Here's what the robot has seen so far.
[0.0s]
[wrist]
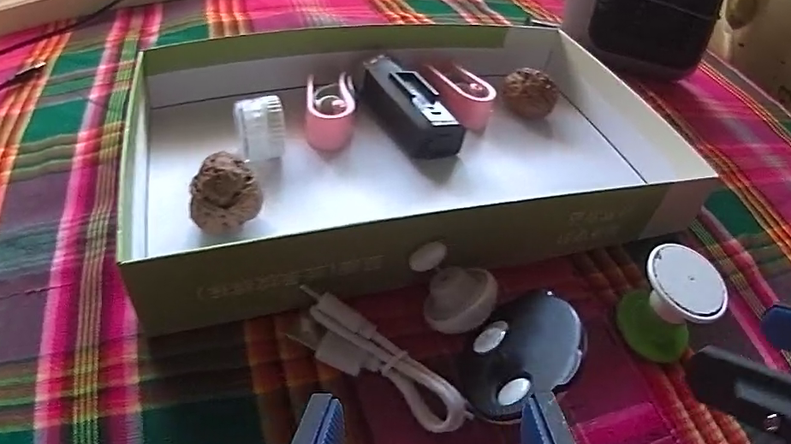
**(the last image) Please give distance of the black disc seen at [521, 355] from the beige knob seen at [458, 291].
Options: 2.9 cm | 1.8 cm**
2.9 cm

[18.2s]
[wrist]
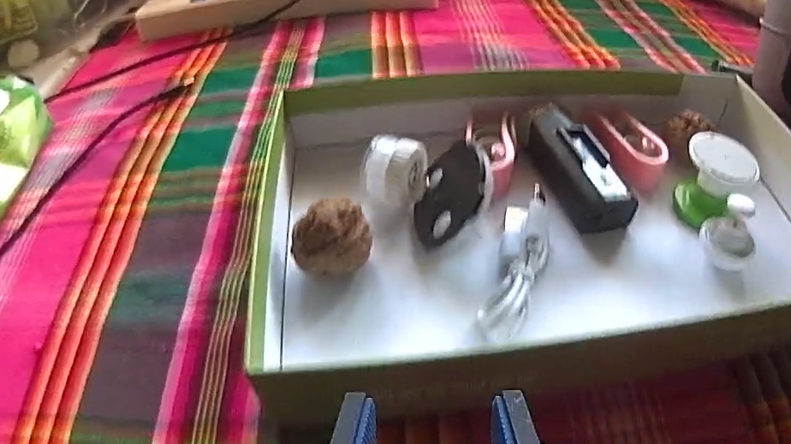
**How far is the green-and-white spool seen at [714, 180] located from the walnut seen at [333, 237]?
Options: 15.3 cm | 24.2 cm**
15.3 cm

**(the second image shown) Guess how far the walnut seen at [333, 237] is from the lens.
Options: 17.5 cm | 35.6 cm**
17.5 cm

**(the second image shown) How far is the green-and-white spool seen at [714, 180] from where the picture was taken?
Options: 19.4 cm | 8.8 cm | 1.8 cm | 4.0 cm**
19.4 cm

